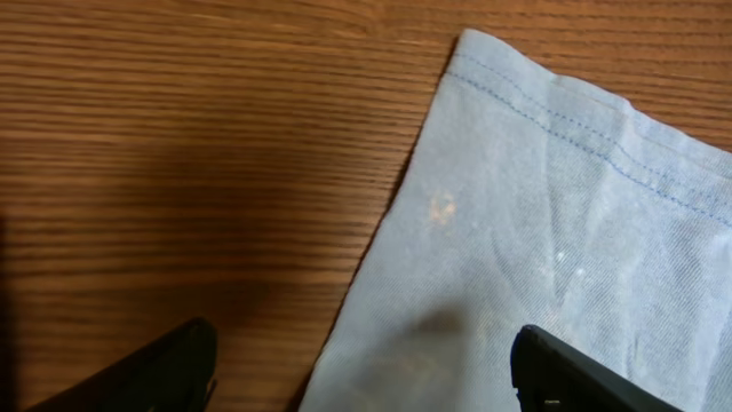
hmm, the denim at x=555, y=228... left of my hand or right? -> Pretty sure it's right.
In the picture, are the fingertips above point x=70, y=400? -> Yes.
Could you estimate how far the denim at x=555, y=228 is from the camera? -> Somewhere near 12.8 centimetres.
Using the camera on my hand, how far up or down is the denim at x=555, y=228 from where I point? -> Looks like 0.9 centimetres up.
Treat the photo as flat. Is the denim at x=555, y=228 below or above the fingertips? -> The denim at x=555, y=228 appears above the fingertips in the photo.
